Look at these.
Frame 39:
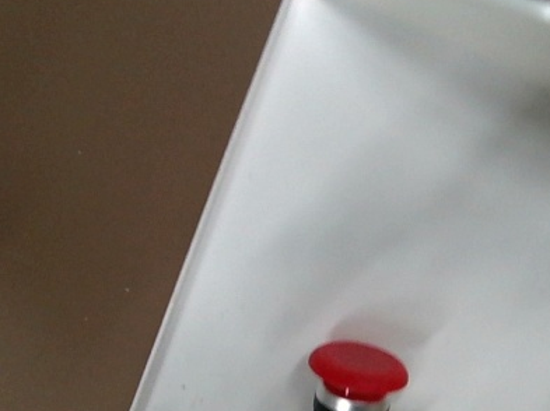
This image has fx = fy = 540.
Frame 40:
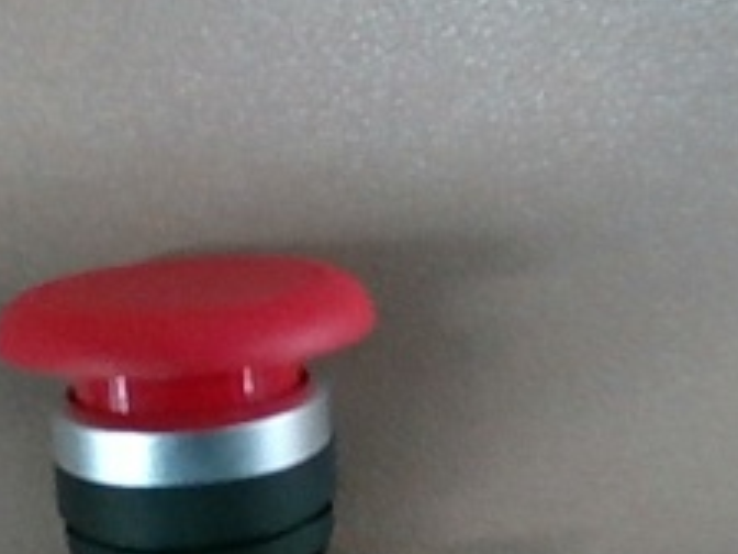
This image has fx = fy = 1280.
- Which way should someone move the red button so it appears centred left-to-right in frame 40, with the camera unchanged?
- right
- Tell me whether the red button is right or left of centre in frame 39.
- right
